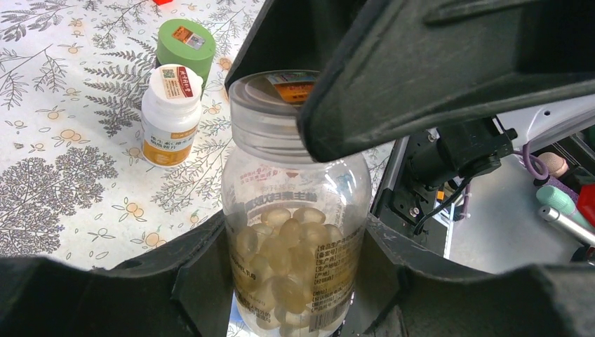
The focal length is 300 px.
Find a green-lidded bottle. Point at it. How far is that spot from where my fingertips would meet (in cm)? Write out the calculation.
Where the fingertips would meet: at (294, 209), depth ~ 14.9 cm
Green-lidded bottle: at (184, 38), depth ~ 26.8 cm
Forward = object depth - fingertip depth = 26.8 - 14.9 = 11.9 cm
Right of the fingertips ~ -10.0 cm
Down from the fingertips ~ -13.7 cm
Total distance = sqrt(forward**2 + right**2 + down**2) = sqrt(11.9**2 + (-10.0)**2 + (-13.7)**2) = 20.7 cm
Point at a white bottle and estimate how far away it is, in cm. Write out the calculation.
Position in the image: (170, 116)
Opposite edges: (141, 114), (200, 116)
Span in pixels = sqrt((200 - 141)**2 + (116 - 114)**2) = 59 px
Real span ~ 4.8 cm
Depth = focal length * real span / span in pixels = 300 * 4.8 / 59 = 24.4 cm
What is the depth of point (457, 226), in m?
0.482
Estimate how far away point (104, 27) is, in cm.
36.1
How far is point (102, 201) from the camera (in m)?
0.278
